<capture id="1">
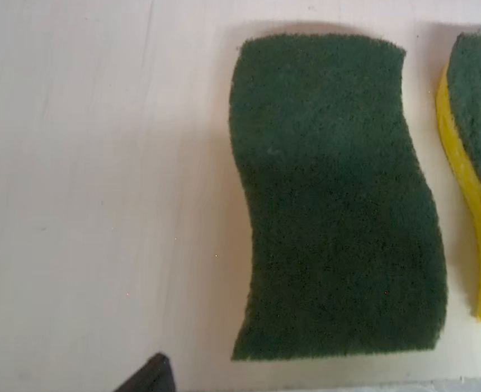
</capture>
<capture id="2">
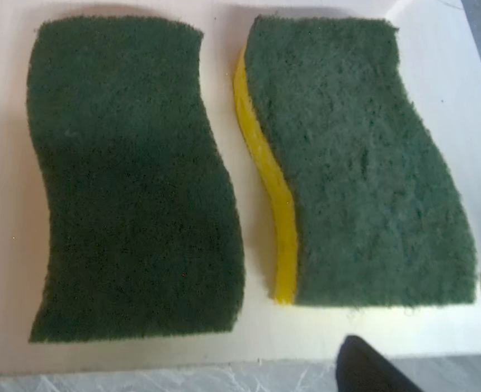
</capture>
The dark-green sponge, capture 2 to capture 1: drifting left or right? right
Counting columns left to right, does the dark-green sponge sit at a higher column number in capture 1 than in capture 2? yes
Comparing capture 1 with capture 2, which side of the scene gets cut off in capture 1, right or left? right
